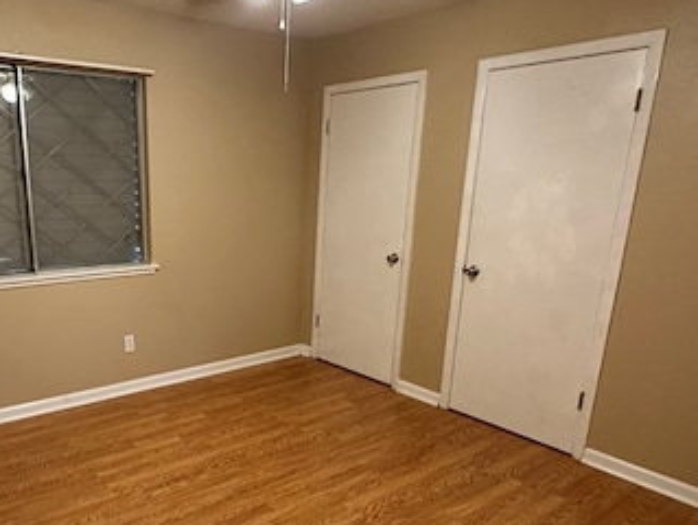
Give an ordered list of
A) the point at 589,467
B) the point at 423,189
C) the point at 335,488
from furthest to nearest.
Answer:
the point at 423,189
the point at 589,467
the point at 335,488

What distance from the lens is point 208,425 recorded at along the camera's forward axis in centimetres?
308

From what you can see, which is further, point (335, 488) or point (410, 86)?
point (410, 86)

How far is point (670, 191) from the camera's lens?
284cm

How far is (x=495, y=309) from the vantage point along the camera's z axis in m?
3.40

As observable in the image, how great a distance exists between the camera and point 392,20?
3.72m

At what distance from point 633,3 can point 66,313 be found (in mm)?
3190

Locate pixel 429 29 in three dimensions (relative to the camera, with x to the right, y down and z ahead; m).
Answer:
(0.39, -1.30, 3.56)

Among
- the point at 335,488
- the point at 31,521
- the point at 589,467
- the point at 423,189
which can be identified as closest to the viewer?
the point at 31,521

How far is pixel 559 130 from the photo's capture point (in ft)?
10.3

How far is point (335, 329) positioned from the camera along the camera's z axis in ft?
14.0

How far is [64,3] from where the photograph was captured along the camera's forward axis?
114 inches

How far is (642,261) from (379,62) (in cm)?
192

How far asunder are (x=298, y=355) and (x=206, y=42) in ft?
7.80

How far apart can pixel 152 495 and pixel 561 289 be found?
2.28 m

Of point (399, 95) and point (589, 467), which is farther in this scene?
point (399, 95)

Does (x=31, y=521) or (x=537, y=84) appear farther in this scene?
(x=537, y=84)

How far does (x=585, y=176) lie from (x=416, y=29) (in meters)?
1.32

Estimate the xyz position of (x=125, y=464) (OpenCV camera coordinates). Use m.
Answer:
(-1.13, 1.02, 2.53)

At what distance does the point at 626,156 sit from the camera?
9.65ft

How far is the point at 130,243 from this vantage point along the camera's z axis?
135 inches

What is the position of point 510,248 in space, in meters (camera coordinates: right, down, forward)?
(0.81, -0.04, 3.32)

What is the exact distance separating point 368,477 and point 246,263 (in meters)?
1.91
